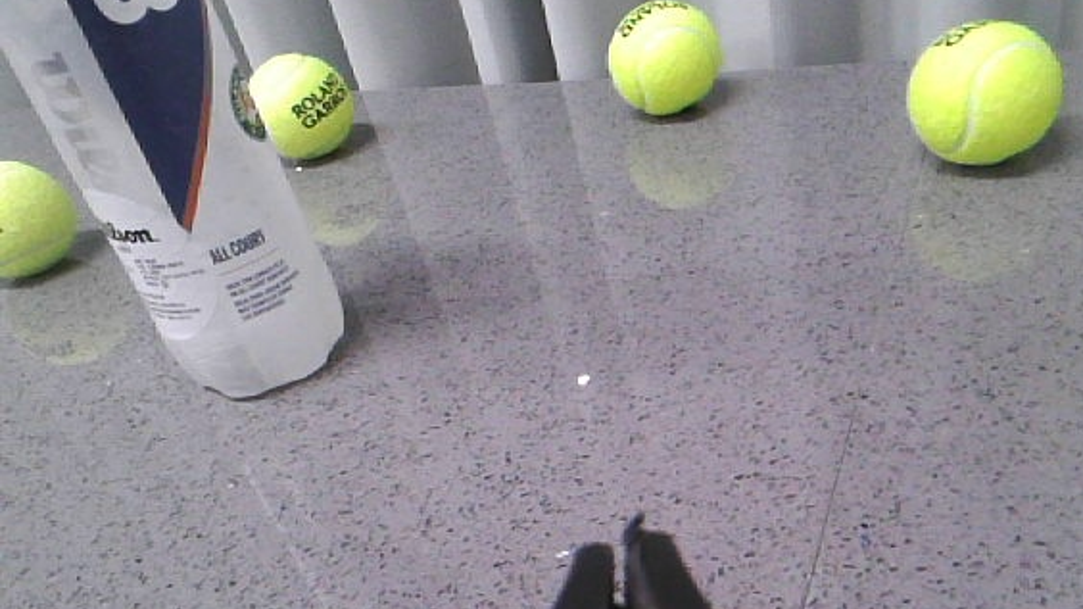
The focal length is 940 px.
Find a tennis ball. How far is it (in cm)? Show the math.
Position in the image: (987, 79)
Opposite edges: (985, 22), (985, 164)
Span in pixels = 164 − 22 = 142 px
True span ≈ 6.3 cm
Distance = focal length × true span / span in pixels = 940 × 6.3 / 142 = 41.7 cm
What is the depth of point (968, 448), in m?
0.310
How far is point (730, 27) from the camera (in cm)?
63.6
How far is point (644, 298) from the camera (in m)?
0.422
